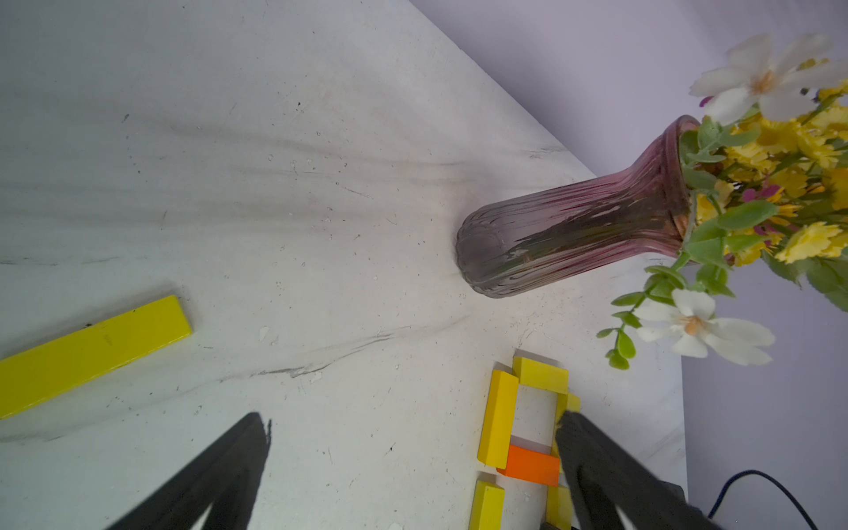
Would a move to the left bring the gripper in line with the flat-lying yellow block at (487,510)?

No.

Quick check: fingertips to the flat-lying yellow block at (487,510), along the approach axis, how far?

101 millimetres.

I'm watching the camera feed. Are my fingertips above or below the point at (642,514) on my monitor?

Above.

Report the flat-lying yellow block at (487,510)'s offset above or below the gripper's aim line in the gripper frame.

262 millimetres down.

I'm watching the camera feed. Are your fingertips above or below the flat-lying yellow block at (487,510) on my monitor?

Above.

